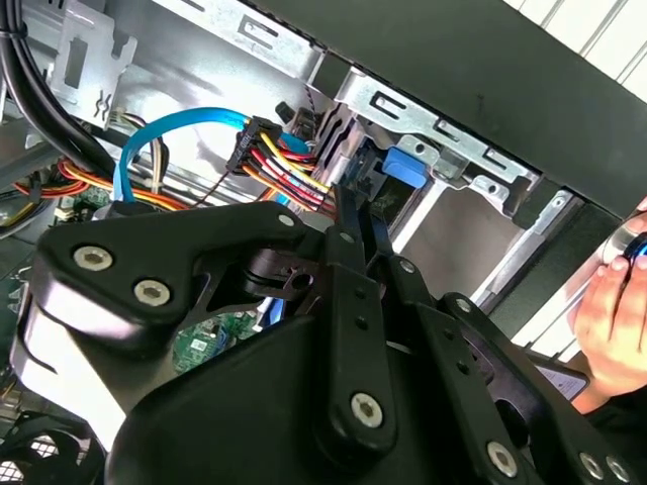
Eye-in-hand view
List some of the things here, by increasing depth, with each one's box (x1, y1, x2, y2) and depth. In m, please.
silver metal bracket: [154, 0, 324, 83], 0.120 m
silver metal bracket: [336, 68, 539, 184], 0.133 m
blue plastic latch: [382, 148, 428, 189], 0.151 m
silver metal bracket: [396, 134, 440, 168], 0.151 m
black power connector: [226, 116, 283, 176], 0.154 m
multicolored wire bundle: [243, 133, 335, 213], 0.157 m
black cable bundle: [0, 0, 114, 178], 0.159 m
silver metal bracket: [470, 190, 580, 306], 0.163 m
multicolored wire bundle: [59, 159, 188, 211], 0.215 m
silver metal bracket: [51, 0, 137, 129], 0.223 m
multicolored wire bundle: [13, 181, 90, 199], 0.267 m
green circuit board: [74, 187, 110, 208], 0.304 m
black computer fan: [0, 412, 105, 485], 0.330 m
green circuit board: [173, 311, 257, 373], 0.379 m

